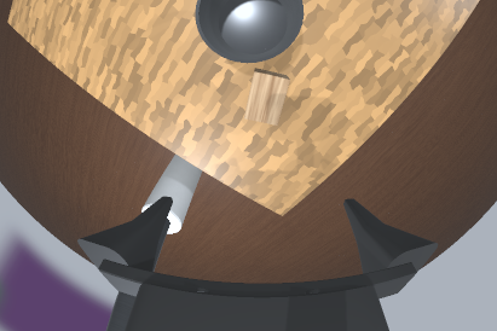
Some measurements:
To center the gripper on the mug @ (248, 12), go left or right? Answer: It's left for the mug @ (248, 12).
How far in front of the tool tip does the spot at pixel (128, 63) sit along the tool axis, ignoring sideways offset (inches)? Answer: The spot at pixel (128, 63) is 7.5 in ahead.
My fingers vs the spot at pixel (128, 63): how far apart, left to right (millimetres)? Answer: Roughly 189 mm left for the spot at pixel (128, 63).
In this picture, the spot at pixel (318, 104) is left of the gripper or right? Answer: Looks like right.
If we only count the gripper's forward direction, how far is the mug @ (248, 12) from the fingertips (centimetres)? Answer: 18.3 cm or so.
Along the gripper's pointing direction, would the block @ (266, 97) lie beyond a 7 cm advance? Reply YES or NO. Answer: YES
